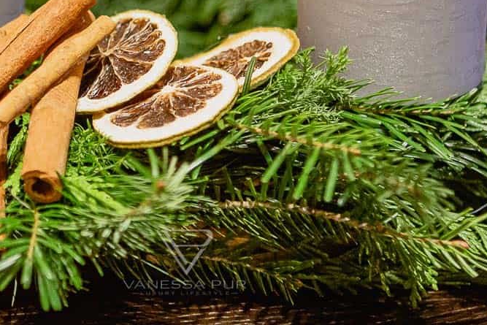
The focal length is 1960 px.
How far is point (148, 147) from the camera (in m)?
0.645
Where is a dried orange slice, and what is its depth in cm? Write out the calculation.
Pixel: (171, 107)
Edges: (103, 134), (236, 79)
Span in the image = sqrt((236 - 103)^2 + (134 - 79)^2) = 144 px
True span ≈ 4.9 cm
Distance = focal length * true span / span in the image = 1960 * 4.9 / 144 = 66.7 cm
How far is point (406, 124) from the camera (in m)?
0.680
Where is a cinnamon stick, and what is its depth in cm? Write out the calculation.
Pixel: (49, 136)
Edges: (31, 197), (88, 13)
Span in the image = sqrt((88 - 31)^2 + (197 - 13)^2) = 193 px
True span ≈ 6.3 cm
Distance = focal length * true span / span in the image = 1960 * 6.3 / 193 = 64.0 cm
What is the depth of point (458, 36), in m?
0.692
